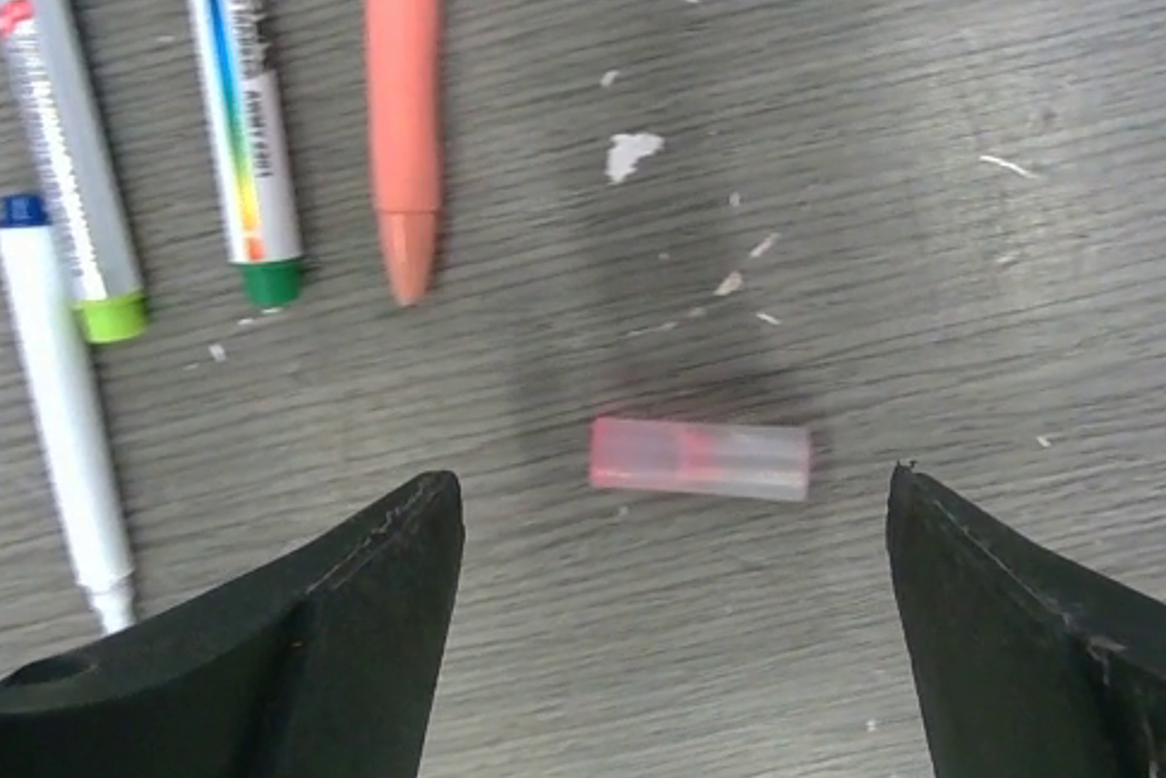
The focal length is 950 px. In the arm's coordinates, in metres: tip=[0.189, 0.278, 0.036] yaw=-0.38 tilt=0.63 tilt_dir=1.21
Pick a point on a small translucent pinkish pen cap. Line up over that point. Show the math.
Small translucent pinkish pen cap: at (744, 462)
Spot straight below the gripper: (670, 444)
Offset right in the image ≈ 0.013 m
Offset up in the image ≈ -0.003 m
Image right, in the arm's axes = (cos(yaw), sin(yaw)) = (cos(-0.38), sin(-0.38)) = (0.929, -0.371)
Image up, in the arm's axes = (-sin(yaw), cos(yaw)) = (0.371, 0.929)
Move = offset right × image right + offset up × image up = 0.013 × (0.929, -0.371) + (-0.003) × (0.371, 0.929) = (0.011, -0.008) m
New position = tip + move = (0.189, 0.278) + (0.011, -0.008) = (0.200, 0.270) m
Distance to move = √(0.011² + (-0.008)²) = 0.014 m
Lined up before moving (within 0.02 m)? 0.014 < 0.02, so yes
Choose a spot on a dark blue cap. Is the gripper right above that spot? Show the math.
Dark blue cap: at (17, 210)
Spot straight below the gripper: (670, 444)
Offset right in the image ≈ -0.110 m
Offset up in the image ≈ 0.043 m
Image right, in the arm's axes = (cos(yaw), sin(yaw)) = (cos(-0.38), sin(-0.38)) = (0.929, -0.371)
Image up, in the arm's axes = (-sin(yaw), cos(yaw)) = (0.371, 0.929)
Move = offset right × image right + offset up × image up = -0.110 × (0.929, -0.371) + 0.043 × (0.371, 0.929) = (-0.086, 0.081) m
New position = tip + move = (0.189, 0.278) + (-0.086, 0.081) = (0.103, 0.359) m
Distance to move = √((-0.086)² + 0.081²) = 0.118 m
Lined up (within 0.02 m)? 0.118 ≥ 0.02, so no
